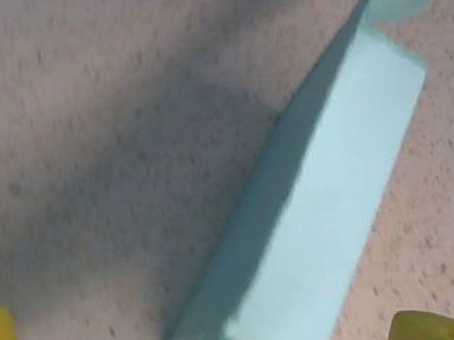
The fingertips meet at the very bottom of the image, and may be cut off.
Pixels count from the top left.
Question: Tell me whether the jaws would still fall short of the pale teal paper box at (256, 325) once pushed 4 in along their axis.
Answer: No.

